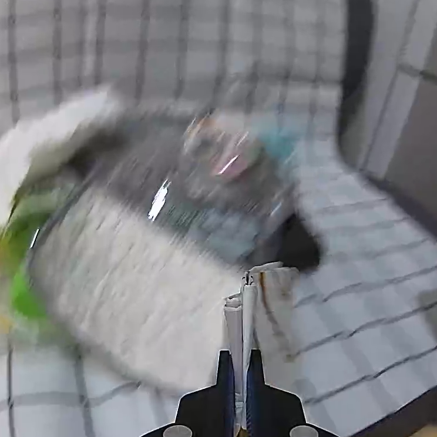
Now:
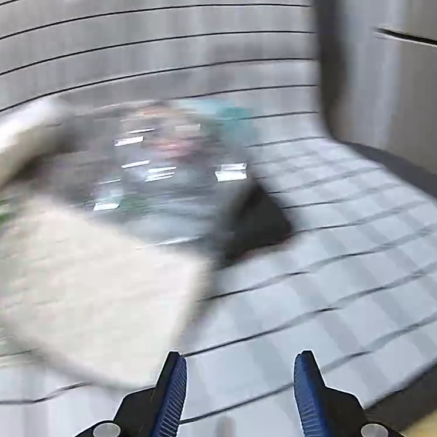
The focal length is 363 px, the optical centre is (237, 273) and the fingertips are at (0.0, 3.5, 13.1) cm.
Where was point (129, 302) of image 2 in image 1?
[180, 309]
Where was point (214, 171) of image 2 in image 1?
[263, 194]
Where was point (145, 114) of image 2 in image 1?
[202, 126]
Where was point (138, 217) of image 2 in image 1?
[192, 226]
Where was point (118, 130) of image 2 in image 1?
[182, 139]
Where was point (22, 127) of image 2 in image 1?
[82, 117]
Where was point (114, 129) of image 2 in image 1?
[171, 135]
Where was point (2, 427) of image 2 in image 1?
[51, 424]
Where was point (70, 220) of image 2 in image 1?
[128, 219]
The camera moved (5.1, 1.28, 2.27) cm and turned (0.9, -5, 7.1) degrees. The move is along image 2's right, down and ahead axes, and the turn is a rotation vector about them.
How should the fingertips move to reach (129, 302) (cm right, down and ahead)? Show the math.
In image 1: (180, 309)
Lens distortion: small
With the camera's turn undone = (180, 309) rotated by (-0.9, 5, -7.1) degrees = (217, 319)
Disparity in x = 217 - 129 = 88 px
Pixels from centre = 217 - 237 = -20 px
Depth = (focal length * move right - pixels from centre * move ahead) / disparity = (363 * 5.1 - (-20) * 2.27) / 88 = (1851.3 - (-45.4)) / 88 = 1896.7 / 88 = 21.6 cm
Right of the camera ~ -6.7 cm
Down from the camera ~ 1.8 cm
From the fingertips = (right, down, depth) - fingertips = (-6.7, 1.8, 21.6) - (0.0, 3.5, 13.1) = (-6.7, -1.7, 8.5) cm
Between the fingers? no
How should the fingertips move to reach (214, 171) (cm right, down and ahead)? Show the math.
In image 1: (263, 194)
Lens distortion: small
With the camera's turn undone = (263, 194) rotated by (-0.9, 5, -7.1) degrees = (285, 195)
Disparity in x = 285 - 214 = 71 px
Pixels from centre = 285 - 237 = 48 px
Depth = (focal length * move right - pixels from centre * move ahead) / disparity = (363 * 5.1 - 48 * 2.27) / 71 = (1851.3 - 108.96) / 71 = 1742.34 / 71 = 24.5 cm
Right of the camera ~ -1.6 cm
Down from the camera ~ -7.1 cm
From the fingertips = (right, down, depth) - fingertips = (-1.6, -7.1, 24.5) - (0.0, 3.5, 13.1) = (-1.6, -10.6, 11.4) cm
Between the fingers? no
